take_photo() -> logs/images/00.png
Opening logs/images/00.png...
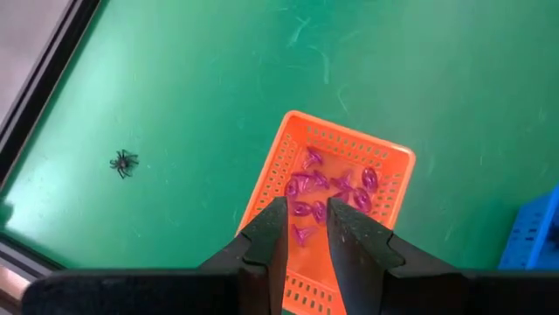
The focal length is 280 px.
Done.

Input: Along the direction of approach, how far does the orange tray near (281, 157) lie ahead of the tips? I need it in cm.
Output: 14.5 cm
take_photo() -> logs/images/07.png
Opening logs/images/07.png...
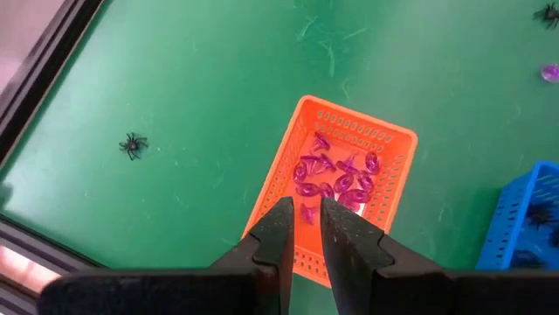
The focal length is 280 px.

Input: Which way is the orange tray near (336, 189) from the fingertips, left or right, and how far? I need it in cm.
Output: right: 4.7 cm
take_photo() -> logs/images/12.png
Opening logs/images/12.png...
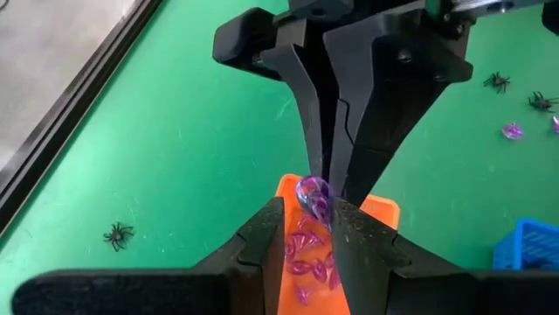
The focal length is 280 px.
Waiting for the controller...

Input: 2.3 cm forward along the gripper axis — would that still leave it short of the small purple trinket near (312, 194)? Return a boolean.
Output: false
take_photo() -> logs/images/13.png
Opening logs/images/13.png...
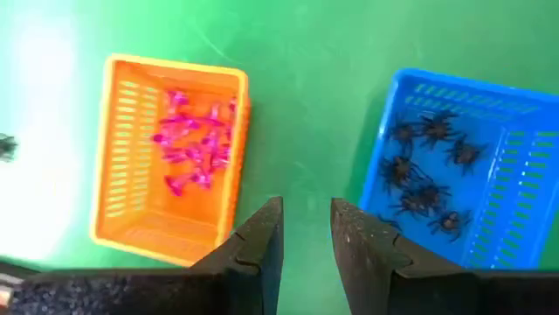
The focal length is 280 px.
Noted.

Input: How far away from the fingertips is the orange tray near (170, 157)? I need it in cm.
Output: 19.7 cm
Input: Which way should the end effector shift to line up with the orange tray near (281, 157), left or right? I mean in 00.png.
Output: left
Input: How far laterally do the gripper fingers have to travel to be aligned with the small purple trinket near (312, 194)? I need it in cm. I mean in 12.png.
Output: right: 0.3 cm
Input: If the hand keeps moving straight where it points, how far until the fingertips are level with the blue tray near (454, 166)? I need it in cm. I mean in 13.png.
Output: 11.6 cm
